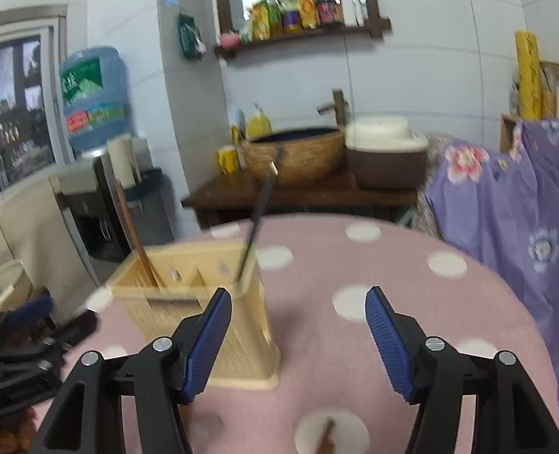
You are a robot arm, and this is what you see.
pixel (268, 110) vs pixel (143, 322), which is further away
(a) pixel (268, 110) (b) pixel (143, 322)
Answer: a
Work out how far pixel (417, 87) is from the camera's viewpoint.
(a) 34.9 inches (b) 66.5 inches
Answer: a
Is pixel (320, 7) less than 20 inches out from the lens?
(a) Yes (b) No
Answer: b
For this image, determine the depth of pixel (212, 436).
(a) 13.0 inches (b) 8.3 inches (c) 20.4 inches
Answer: b
How far does the camera sit from pixel (179, 214)?
(a) 41.6 inches (b) 23.7 inches
Answer: a
Distance of pixel (450, 150) from the lens?
(a) 15.9 inches (b) 60.7 inches (c) 24.9 inches (d) 38.9 inches
Answer: c
